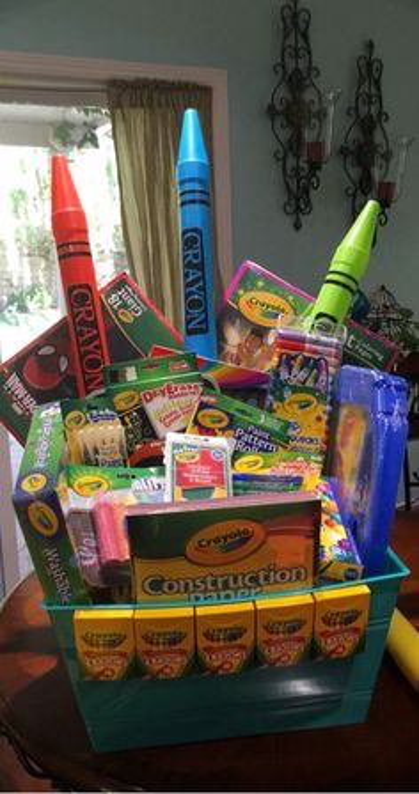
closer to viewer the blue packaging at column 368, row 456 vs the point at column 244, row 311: The blue packaging at column 368, row 456.
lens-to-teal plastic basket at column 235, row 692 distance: 3.3 ft.
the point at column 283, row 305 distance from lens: 4.5 ft.
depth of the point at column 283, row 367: 4.0 ft.
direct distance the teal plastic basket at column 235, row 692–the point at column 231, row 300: 1.9 ft.
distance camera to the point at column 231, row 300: 4.5 ft.
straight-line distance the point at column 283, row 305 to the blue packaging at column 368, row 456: 1.1 ft.
